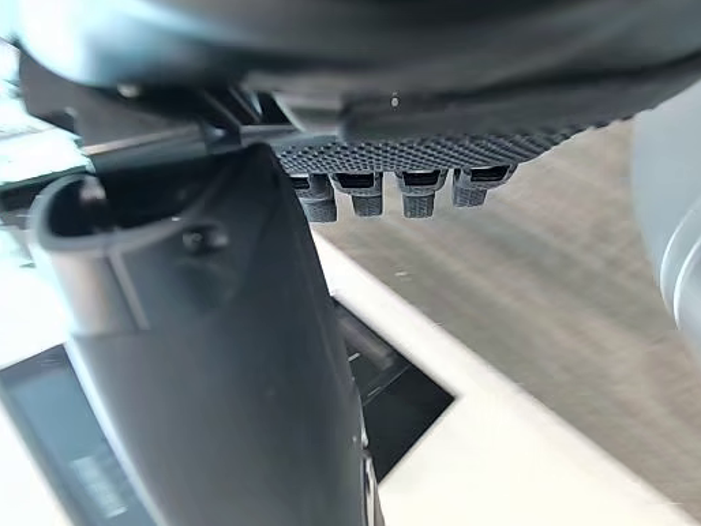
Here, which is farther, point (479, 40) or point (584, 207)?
point (584, 207)

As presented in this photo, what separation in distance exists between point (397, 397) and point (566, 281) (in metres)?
0.39

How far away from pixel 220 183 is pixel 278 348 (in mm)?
22

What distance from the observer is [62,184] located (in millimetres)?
53

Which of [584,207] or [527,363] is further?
[527,363]

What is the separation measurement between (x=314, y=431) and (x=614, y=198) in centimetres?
70.6

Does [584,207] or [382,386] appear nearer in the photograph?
[584,207]

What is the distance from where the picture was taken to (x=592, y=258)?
66.7 cm

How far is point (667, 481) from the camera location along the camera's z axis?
0.70 m

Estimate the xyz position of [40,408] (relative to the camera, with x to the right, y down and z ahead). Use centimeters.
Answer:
(-49.1, 23.2, 68.4)

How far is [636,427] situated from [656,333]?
206 millimetres

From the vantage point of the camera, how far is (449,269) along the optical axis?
89.8cm

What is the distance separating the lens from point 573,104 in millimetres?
53

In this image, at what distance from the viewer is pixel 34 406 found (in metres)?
0.69

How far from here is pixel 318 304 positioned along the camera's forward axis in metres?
0.06

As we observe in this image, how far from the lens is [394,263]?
1.02m

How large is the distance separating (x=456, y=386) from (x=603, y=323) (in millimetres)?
312

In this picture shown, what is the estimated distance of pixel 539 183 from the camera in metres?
0.69

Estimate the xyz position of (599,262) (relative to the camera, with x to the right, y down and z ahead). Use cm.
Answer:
(41.8, -0.1, 66.2)

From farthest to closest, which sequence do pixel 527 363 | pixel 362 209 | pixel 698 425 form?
pixel 527 363 → pixel 698 425 → pixel 362 209

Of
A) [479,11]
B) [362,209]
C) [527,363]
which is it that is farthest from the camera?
[527,363]

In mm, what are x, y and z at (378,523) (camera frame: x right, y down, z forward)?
(5, 49, 74)

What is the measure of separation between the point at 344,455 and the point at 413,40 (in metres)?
0.06
